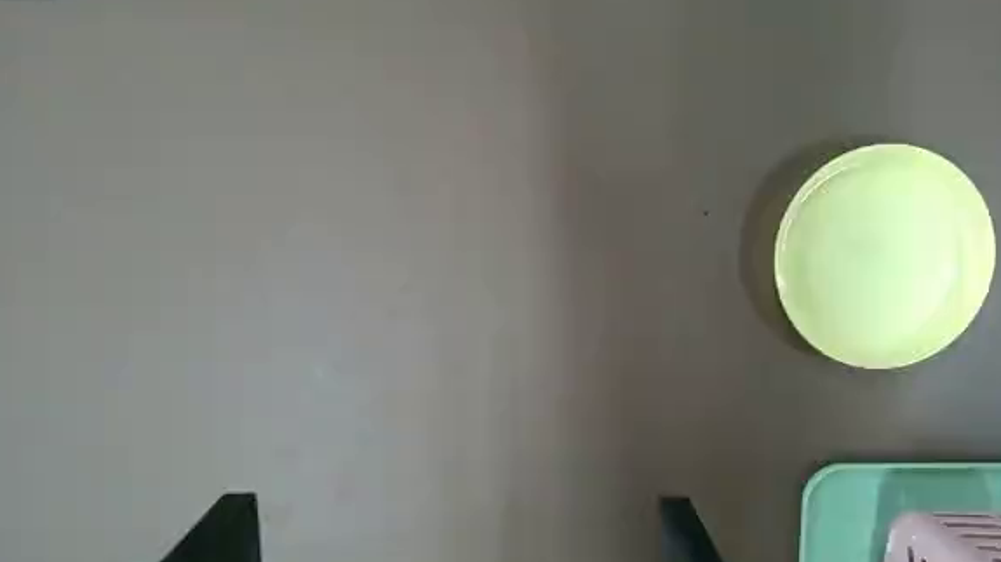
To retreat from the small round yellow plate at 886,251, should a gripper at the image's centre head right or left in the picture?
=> Left.
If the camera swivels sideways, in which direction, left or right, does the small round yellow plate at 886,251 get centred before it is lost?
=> Right.
